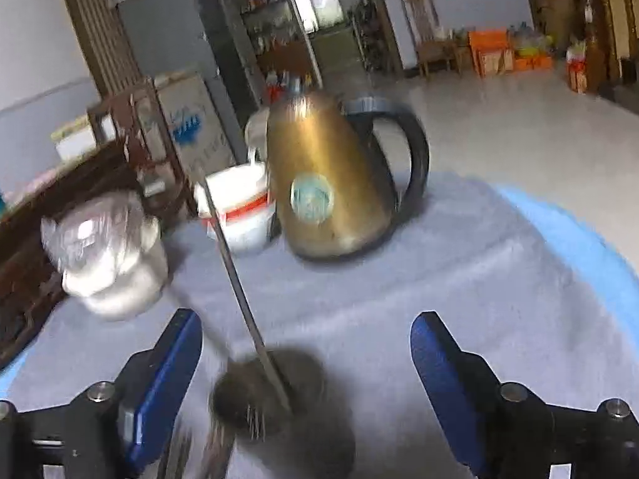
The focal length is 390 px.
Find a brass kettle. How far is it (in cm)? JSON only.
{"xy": [328, 168], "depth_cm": 43.8}
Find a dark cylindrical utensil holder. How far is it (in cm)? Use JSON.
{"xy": [307, 448], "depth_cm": 20.5}
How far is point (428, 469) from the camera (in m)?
0.224
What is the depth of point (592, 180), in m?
1.405
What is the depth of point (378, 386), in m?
0.309
